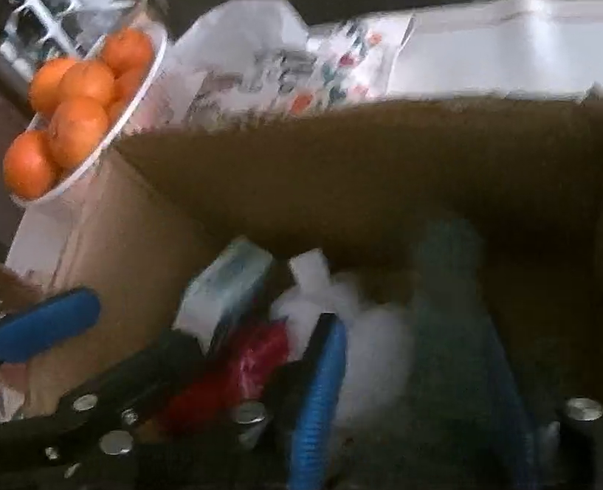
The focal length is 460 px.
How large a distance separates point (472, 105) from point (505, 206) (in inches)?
2.42

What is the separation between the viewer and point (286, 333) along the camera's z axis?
213mm

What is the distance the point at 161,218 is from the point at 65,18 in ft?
5.43

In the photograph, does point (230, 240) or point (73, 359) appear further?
point (230, 240)

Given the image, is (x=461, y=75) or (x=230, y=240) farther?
(x=461, y=75)

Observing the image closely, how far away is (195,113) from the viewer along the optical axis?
1.246ft

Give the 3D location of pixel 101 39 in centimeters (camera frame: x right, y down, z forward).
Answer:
(-76.0, -69.4, 140.7)

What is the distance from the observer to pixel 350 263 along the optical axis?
0.28m

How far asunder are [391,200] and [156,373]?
12.4 centimetres

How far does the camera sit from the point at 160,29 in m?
0.46

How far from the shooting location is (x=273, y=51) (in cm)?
34.1

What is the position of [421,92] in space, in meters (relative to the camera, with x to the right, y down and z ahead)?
(0.096, -0.125, 0.348)

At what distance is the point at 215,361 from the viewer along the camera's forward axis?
22.4 cm

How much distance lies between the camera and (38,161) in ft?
1.31

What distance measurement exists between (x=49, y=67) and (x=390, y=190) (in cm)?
51.2

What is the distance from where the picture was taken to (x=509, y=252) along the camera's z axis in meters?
0.21

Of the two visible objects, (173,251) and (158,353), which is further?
(173,251)

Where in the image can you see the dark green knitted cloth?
(452, 363)
